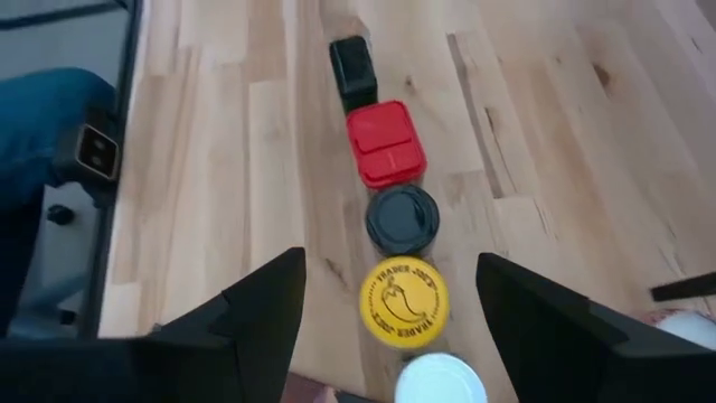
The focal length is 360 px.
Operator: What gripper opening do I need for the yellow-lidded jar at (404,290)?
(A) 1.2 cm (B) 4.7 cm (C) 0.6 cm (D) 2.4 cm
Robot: (B)
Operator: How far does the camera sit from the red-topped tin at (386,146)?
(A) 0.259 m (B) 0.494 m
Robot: (A)
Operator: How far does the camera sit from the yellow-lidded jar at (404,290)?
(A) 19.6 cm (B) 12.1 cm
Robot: (A)
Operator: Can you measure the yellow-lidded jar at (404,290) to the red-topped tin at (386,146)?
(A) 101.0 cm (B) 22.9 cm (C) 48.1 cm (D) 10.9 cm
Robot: (D)
